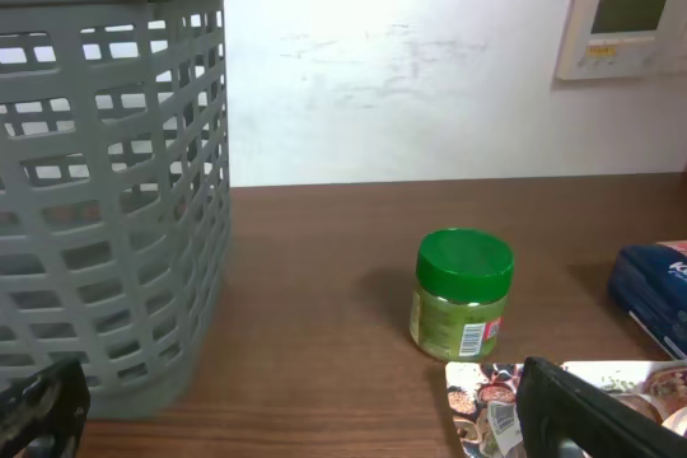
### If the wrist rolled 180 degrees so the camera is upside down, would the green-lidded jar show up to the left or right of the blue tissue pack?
right

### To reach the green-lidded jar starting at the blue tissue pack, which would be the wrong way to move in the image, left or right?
right

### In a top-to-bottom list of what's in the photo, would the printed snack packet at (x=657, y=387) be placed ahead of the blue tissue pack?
no

